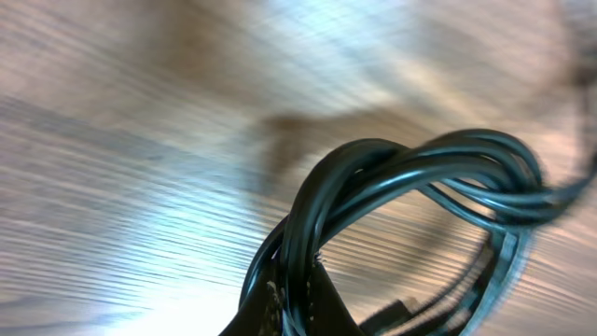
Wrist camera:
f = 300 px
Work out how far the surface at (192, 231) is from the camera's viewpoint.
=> 13.7 cm
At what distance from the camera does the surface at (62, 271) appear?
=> 13.4 cm
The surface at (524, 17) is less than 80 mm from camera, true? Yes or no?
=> no
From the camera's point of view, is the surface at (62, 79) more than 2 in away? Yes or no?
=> yes
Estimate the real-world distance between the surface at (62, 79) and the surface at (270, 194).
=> 8.8 cm
